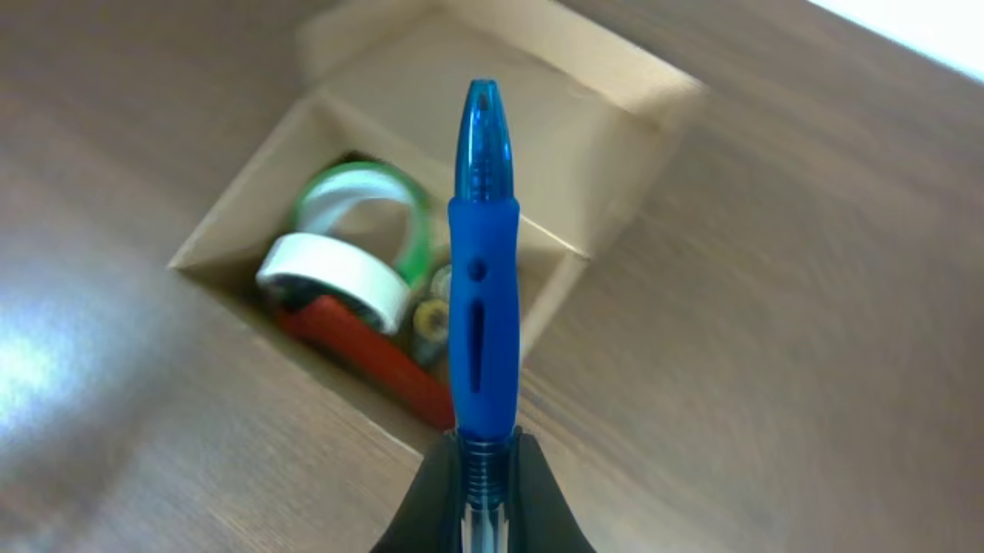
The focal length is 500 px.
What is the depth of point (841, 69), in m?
0.401
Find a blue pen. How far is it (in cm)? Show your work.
Pixel: (483, 208)
Opposite edges: (451, 316), (518, 316)
Span in pixels = 518 - 451 = 67 px
Physical span: about 1.2 cm
Depth = focal length * physical span / span in pixels = 500 * 1.2 / 67 = 9.0 cm
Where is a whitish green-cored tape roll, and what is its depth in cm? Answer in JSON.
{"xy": [354, 183], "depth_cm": 34.7}
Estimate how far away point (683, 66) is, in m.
0.407
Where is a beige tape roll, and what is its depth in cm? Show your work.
Pixel: (315, 258)
Opposite edges: (269, 253), (406, 302)
Span in pixels = sqrt((406 - 269)^2 + (302 - 253)^2) = 145 px
Physical span: about 8.6 cm
Depth = focal length * physical span / span in pixels = 500 * 8.6 / 145 = 29.7 cm
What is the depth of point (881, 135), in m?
0.387
